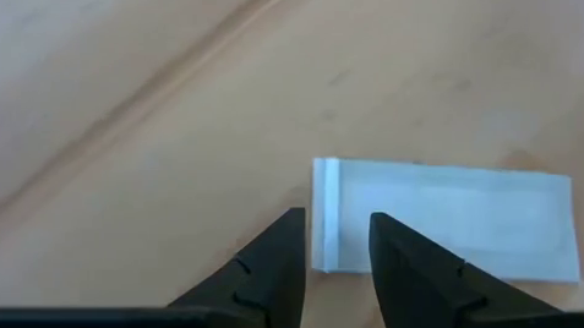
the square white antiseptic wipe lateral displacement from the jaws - Right by 0.05 metres
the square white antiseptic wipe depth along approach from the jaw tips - 0.02 metres
